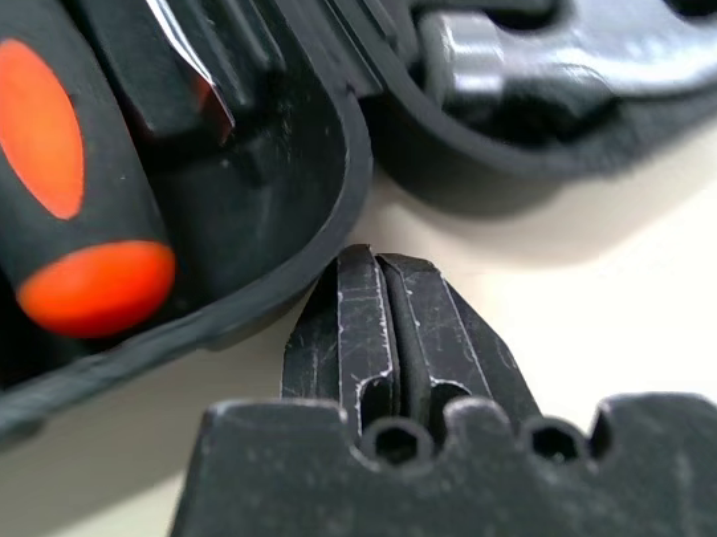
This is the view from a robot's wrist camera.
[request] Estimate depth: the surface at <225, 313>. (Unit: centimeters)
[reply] 6.7cm
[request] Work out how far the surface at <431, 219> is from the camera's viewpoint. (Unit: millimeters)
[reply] 123mm
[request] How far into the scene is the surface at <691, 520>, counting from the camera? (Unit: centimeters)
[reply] 4.4cm
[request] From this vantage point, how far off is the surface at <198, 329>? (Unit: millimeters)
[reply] 66mm
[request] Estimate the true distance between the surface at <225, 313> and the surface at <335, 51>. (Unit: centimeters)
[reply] 5.9cm
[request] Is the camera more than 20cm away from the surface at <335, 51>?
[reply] No
